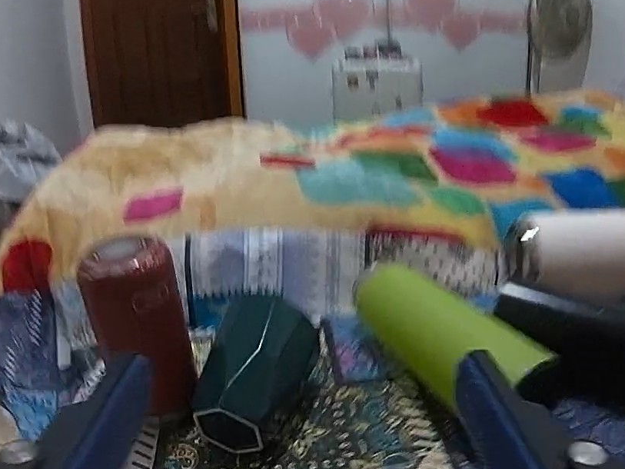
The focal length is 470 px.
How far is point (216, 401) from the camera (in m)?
0.251
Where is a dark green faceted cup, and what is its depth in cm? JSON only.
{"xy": [255, 375], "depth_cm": 26.7}
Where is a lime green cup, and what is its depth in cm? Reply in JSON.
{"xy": [446, 344], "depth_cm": 27.9}
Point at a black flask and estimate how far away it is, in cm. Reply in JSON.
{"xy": [623, 360], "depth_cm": 25.6}
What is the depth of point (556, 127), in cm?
102.4
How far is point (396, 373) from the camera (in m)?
0.337
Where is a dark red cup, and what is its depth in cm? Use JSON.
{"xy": [137, 321], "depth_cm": 25.4}
